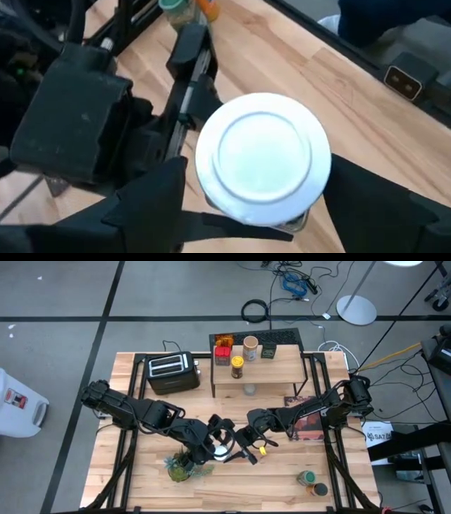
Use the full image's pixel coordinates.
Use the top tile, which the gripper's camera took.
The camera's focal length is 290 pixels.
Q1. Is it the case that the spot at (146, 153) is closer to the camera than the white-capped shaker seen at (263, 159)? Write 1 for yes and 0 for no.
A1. 0

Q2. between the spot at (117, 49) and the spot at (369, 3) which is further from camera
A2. the spot at (369, 3)

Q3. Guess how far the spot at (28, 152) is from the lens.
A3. approximately 0.110 metres

